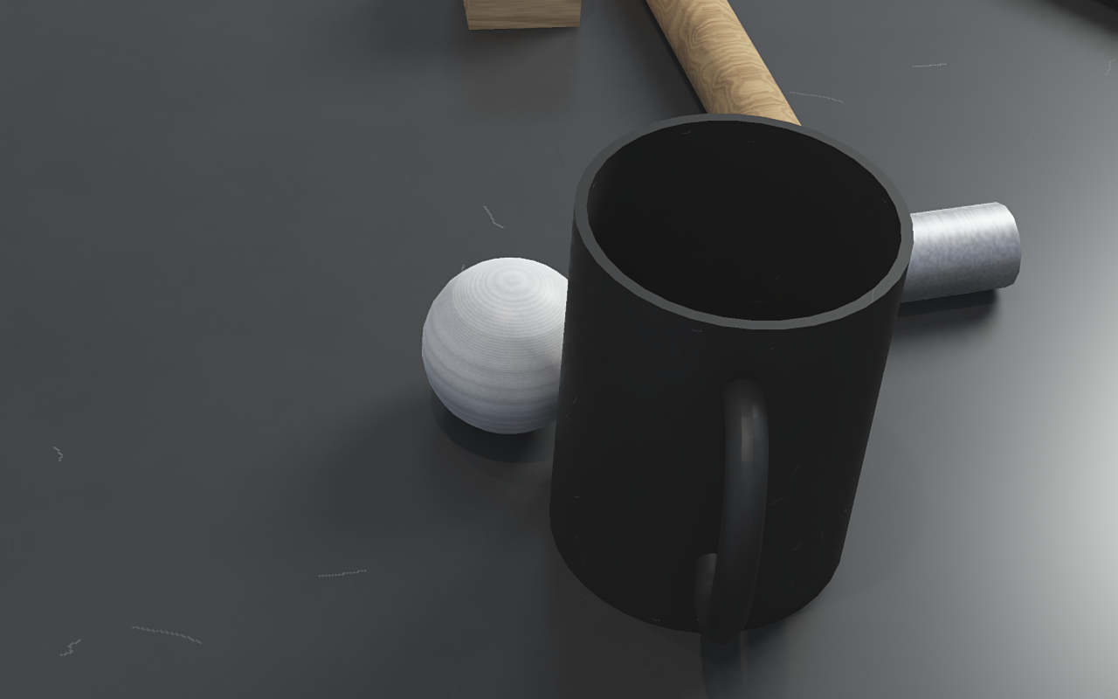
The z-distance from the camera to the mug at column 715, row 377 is 0.470 m.
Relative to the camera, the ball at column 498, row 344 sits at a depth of 0.548 m.
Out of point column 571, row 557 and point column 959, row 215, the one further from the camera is point column 959, row 215.
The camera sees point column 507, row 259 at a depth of 0.568 m.
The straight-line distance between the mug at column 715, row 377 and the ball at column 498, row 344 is 0.094 m.
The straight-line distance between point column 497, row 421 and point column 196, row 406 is 0.090 m.
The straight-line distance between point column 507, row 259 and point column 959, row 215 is 0.151 m.
